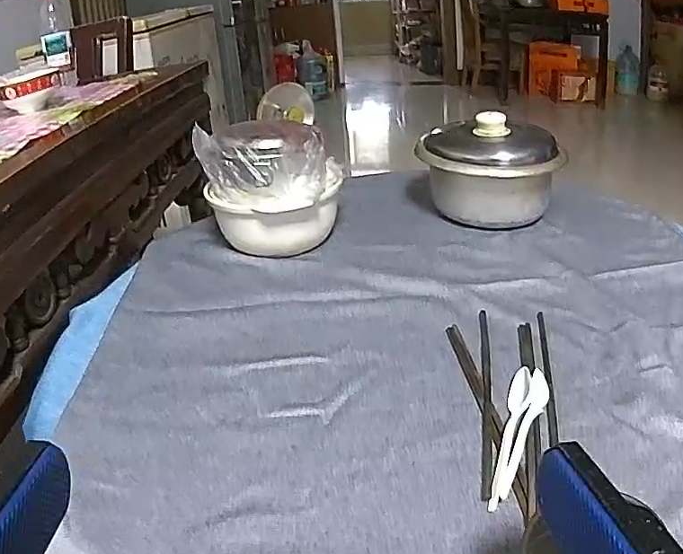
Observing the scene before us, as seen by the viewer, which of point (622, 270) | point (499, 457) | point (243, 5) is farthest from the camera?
point (243, 5)

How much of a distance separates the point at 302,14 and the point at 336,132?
172.9 centimetres

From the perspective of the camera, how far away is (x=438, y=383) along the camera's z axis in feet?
1.59

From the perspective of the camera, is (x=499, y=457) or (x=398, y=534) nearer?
(x=398, y=534)

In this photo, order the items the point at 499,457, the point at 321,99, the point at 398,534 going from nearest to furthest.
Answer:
1. the point at 398,534
2. the point at 499,457
3. the point at 321,99

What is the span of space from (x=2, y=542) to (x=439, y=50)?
5.22 m

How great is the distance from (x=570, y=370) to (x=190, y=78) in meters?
0.87

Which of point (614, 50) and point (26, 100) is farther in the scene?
point (614, 50)

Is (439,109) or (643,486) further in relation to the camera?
(439,109)

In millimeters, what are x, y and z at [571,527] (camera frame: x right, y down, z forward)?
(47, 50, 96)

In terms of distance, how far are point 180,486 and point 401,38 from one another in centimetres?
506.7

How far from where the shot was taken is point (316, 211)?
683mm

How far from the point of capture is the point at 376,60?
193.87 inches

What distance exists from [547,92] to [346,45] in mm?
1921

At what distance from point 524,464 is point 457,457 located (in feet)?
0.17

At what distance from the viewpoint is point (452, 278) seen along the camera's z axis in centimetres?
63.8

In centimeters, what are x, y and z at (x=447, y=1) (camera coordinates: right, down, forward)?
(96.5, -240.5, 435.0)

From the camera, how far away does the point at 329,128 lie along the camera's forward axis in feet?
11.49

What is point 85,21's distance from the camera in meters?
2.38

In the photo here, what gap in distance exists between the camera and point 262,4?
12.682 feet

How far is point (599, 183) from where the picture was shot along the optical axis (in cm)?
250.4

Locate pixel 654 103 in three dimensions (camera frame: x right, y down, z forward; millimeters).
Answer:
(2721, -1489, 4048)

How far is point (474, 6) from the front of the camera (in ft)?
13.79
